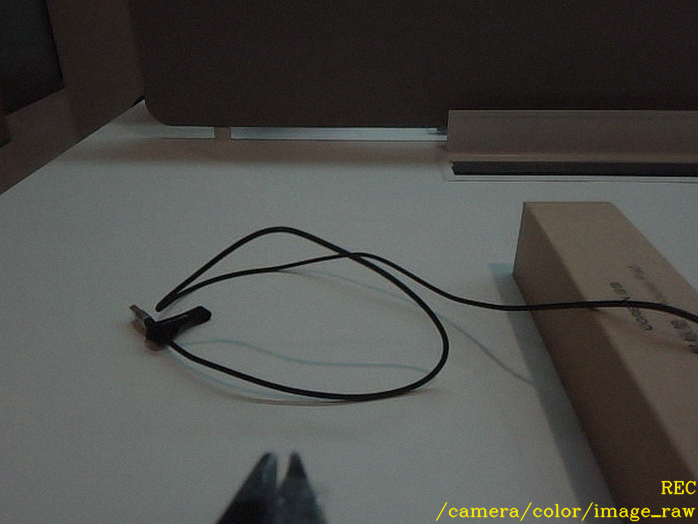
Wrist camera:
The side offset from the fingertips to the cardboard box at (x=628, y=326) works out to 158mm right.
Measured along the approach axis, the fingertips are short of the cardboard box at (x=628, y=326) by 167mm.
